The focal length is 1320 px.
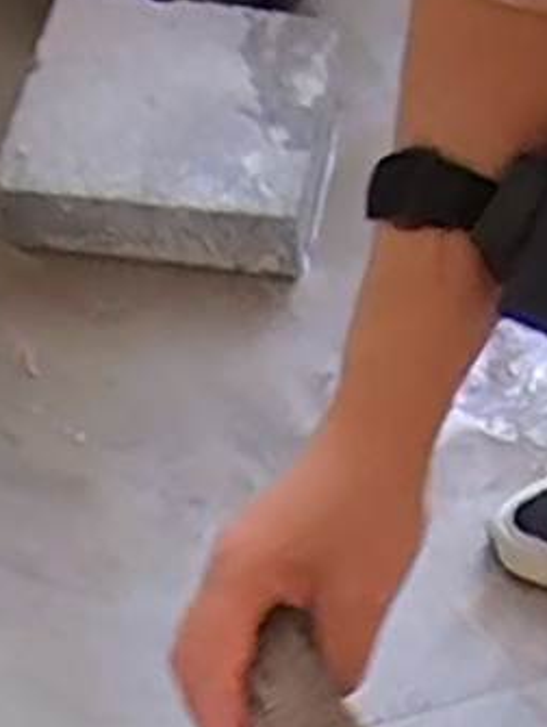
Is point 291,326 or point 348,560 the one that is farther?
point 291,326

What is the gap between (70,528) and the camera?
1.19m

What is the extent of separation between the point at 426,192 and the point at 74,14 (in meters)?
1.01

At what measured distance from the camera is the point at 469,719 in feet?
3.50

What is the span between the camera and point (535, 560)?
3.608 feet

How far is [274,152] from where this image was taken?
4.181 feet

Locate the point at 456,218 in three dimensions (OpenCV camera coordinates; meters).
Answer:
(0.063, -0.049, 0.463)

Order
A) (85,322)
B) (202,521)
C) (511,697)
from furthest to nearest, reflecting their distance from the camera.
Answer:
(85,322)
(202,521)
(511,697)

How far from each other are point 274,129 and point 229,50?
0.12 metres

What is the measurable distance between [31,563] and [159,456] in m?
0.16

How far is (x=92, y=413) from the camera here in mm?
1261

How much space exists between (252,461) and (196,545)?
98mm

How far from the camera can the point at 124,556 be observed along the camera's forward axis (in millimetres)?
1184

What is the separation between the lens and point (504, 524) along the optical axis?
1123 millimetres

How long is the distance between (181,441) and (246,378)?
88mm

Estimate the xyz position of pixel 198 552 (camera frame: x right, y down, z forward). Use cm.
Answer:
(-6.9, 17.3, 119.8)

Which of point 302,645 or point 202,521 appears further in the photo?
point 202,521

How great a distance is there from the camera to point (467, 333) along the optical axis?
0.48 meters

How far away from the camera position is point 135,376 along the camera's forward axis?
1.28 meters

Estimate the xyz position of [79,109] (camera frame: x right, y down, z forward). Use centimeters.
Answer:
(-19.2, -24.9, 131.9)

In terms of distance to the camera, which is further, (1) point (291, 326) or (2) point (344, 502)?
(1) point (291, 326)

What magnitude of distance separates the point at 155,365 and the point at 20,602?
275 millimetres

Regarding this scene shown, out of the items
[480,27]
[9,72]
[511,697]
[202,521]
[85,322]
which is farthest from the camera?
[9,72]
